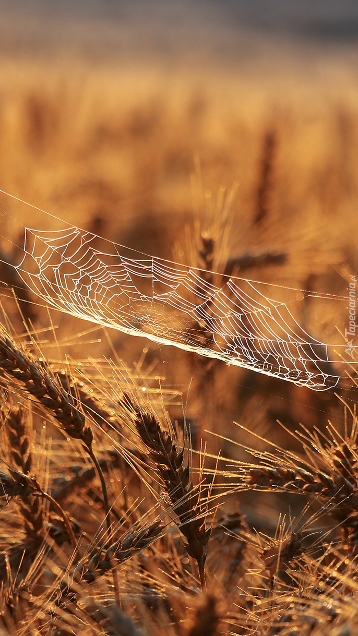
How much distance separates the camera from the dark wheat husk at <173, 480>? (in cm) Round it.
19 cm
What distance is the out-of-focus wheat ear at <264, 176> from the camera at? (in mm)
430 mm
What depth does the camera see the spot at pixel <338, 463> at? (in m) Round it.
0.21 m
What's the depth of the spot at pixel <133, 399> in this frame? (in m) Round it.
0.19 m
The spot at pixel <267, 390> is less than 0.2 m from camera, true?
nope
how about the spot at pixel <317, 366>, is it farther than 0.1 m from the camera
yep
